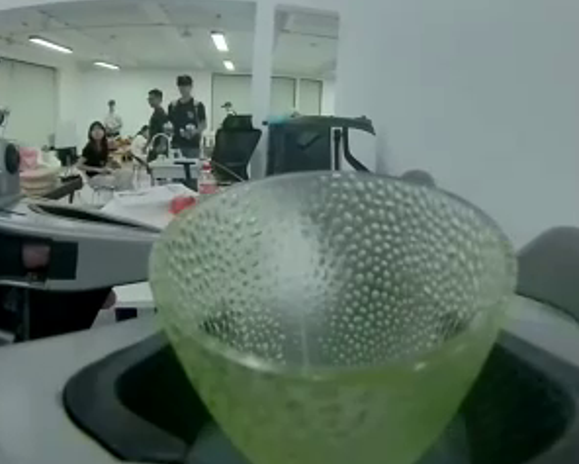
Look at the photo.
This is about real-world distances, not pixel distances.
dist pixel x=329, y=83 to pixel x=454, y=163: 18.3 ft
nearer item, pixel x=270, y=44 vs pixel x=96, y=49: Pixel x=270, y=44
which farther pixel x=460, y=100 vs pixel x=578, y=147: Pixel x=460, y=100
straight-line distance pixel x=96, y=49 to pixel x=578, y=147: 23.6 ft
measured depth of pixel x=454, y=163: 4.1 ft
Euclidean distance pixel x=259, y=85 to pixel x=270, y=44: 1.6 ft
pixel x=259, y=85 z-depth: 9.8 ft
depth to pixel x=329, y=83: 19.6 ft
